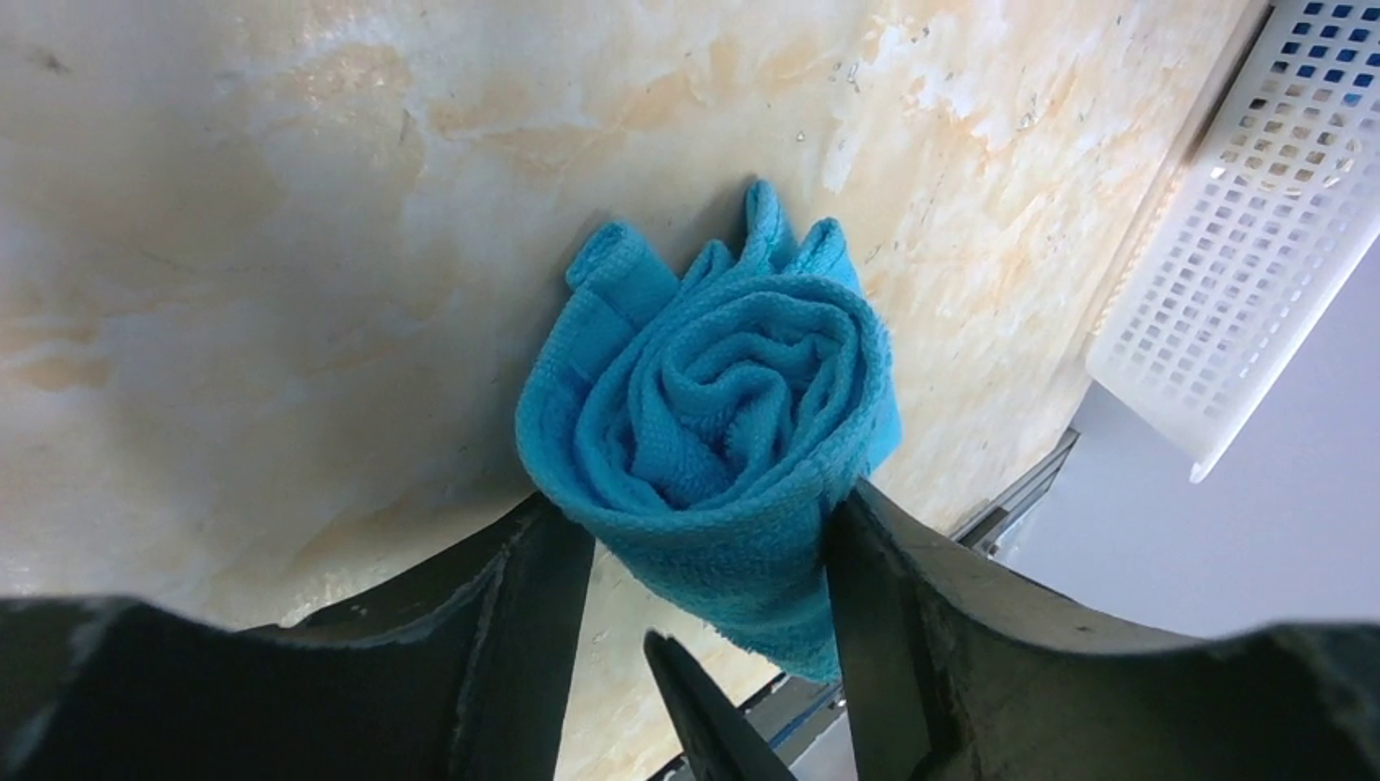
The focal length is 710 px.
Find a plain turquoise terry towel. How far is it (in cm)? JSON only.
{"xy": [711, 418], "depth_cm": 12.5}
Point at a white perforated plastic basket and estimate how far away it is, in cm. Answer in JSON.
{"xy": [1266, 231], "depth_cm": 42.2}
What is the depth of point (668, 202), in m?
0.130
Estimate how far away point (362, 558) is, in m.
0.118
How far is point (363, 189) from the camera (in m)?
0.089
